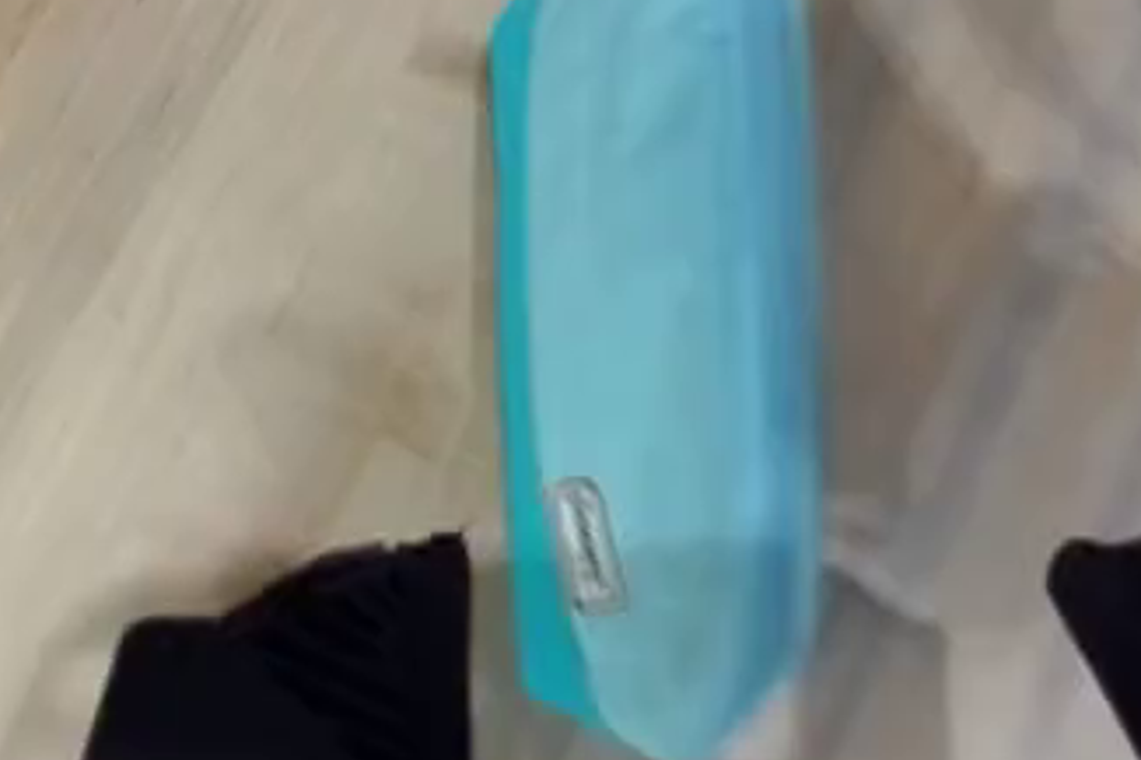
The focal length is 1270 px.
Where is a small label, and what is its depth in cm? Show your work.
Position in the image: (589, 548)
Edge pixels: (570, 478), (600, 615)
Apparent size = sqrt((600 - 570)^2 + (615 - 478)^2) = 140 px
Actual size ≈ 3.5 cm
Depth = focal length * actual size / apparent size = 1270 * 3.5 / 140 = 31.8 cm
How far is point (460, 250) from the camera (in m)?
0.371
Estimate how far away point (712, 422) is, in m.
0.281
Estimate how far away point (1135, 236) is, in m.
0.381
